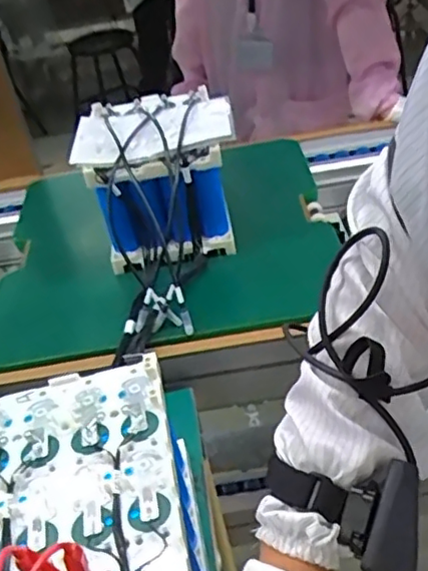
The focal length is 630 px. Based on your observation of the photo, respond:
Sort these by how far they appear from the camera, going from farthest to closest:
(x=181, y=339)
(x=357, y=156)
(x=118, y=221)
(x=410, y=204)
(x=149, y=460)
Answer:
(x=357, y=156) > (x=118, y=221) > (x=181, y=339) > (x=149, y=460) > (x=410, y=204)

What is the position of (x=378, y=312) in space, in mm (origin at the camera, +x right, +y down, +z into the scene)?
(102, 17, 384)

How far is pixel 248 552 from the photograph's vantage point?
1.045m

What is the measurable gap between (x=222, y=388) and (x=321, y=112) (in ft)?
3.047

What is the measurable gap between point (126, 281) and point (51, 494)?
21.67 inches

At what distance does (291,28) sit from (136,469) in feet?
3.691

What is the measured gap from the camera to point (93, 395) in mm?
565

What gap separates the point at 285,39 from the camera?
137.1 cm

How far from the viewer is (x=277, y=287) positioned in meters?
0.920

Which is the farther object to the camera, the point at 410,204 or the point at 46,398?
the point at 46,398

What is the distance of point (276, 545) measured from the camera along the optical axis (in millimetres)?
374

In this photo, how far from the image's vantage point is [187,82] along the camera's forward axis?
5.334 ft

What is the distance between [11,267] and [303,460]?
975 millimetres

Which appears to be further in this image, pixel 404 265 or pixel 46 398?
pixel 46 398

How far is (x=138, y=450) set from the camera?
1.669ft

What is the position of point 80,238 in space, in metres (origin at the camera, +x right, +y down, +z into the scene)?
(-0.217, -0.075, 1.048)

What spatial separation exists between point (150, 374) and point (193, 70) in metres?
1.175

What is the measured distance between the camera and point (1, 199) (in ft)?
3.879

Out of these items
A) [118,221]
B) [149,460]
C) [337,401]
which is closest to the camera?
[337,401]

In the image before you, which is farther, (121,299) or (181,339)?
(121,299)

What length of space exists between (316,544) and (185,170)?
56.3 cm

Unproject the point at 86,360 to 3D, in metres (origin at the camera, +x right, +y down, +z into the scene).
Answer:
(-0.154, 0.092, 0.767)

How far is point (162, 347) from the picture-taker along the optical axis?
2.535ft
